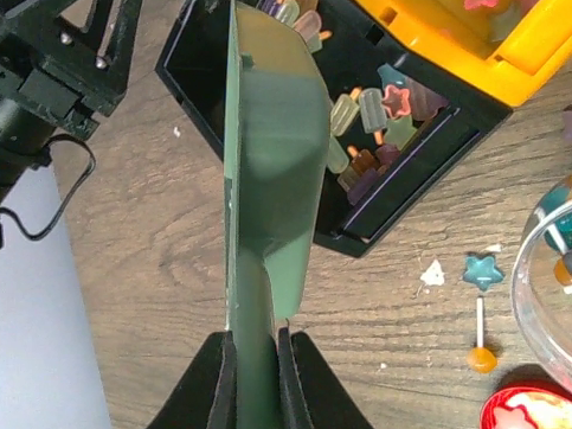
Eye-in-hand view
The depth of the point at x=159, y=225 is 0.470 meters.
Looking at the point at x=309, y=139 and the point at x=405, y=407, what sits nearer the lens is the point at x=309, y=139.
The 3D distance between the point at x=159, y=225 and the point at x=447, y=262 comes to 0.293 meters.
The vector from the point at x=309, y=139 to the point at x=136, y=232 has a length of 0.432 meters.
